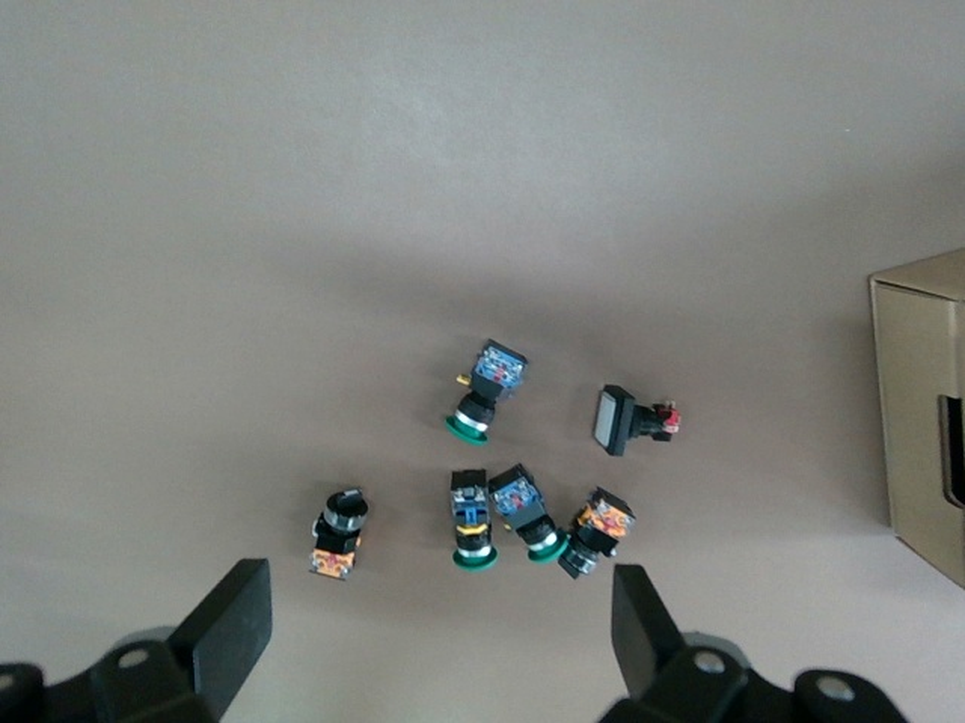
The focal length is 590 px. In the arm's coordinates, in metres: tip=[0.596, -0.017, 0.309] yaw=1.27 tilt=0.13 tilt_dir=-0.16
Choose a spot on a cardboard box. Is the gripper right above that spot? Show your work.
Cardboard box: pixel (915, 297)
Going straight down, the gripper lands at: (461, 344)
Offset right in the picture ≈ 0.323 m
Offset up in the picture ≈ 0.042 m
Picture right, in the arm's axes = (cos(yaw), sin(yaw)) = (cos(1.27), sin(1.27)) = (0.296, 0.955)
Picture up, in the arm's axes = (-sin(yaw), cos(yaw)) = (-0.955, 0.296)
Move = offset right × picture right + offset up × picture up = 0.323 × (0.296, 0.955) + 0.042 × (-0.955, 0.296) = (0.055, 0.321) m
New position = tip + move = (0.596, -0.017) + (0.055, 0.321) = (0.651, 0.304) m
Distance to move = √(0.055² + 0.321²) = 0.326 m
Lined up (within 0.02 m)? 0.326 ≥ 0.02, so no
